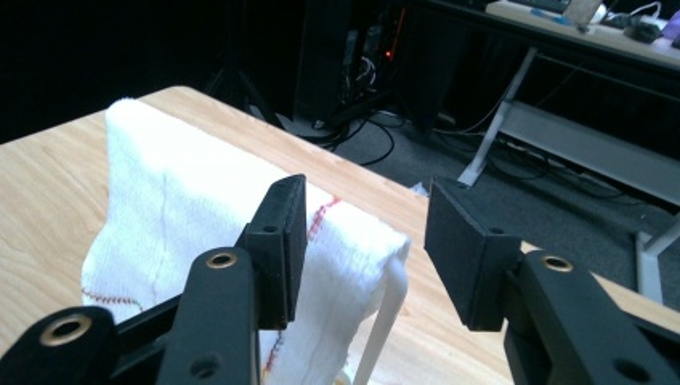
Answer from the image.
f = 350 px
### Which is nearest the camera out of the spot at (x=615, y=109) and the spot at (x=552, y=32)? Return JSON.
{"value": "spot at (x=552, y=32)"}

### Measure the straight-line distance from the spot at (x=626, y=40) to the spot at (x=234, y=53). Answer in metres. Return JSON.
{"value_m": 1.25}

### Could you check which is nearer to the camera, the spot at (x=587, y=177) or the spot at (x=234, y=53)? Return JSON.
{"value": "spot at (x=234, y=53)"}

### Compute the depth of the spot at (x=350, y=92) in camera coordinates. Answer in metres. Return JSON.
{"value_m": 1.77}

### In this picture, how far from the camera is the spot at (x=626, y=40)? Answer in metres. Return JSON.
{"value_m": 0.88}

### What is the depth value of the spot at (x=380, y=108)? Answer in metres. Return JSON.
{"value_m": 2.05}

